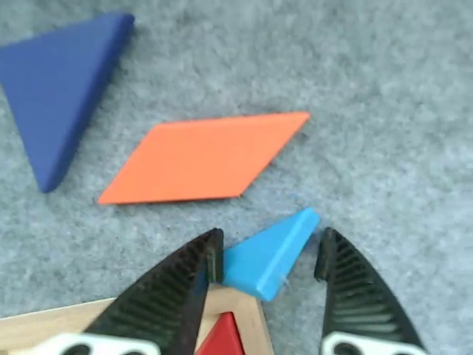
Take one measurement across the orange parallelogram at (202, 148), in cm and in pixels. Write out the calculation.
Actual size ≈ 2.5 cm
Edges: (200, 120), (207, 198)
Size in pixels = √((207 − 200)² + (198 − 120)²) = 78 px
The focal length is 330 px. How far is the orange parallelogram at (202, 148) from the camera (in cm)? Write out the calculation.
Depth = focal length × actual size ÷ size in pixels = 330 × 2.5 ÷ 78 = 10.6 cm
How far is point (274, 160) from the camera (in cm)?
11.5
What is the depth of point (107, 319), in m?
0.08
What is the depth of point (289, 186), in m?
0.12
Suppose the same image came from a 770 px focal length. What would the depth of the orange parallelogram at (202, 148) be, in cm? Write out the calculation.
Depth = focal length × actual size ÷ size in pixels = 770 × 2.5 ÷ 78 = 24.7 cm
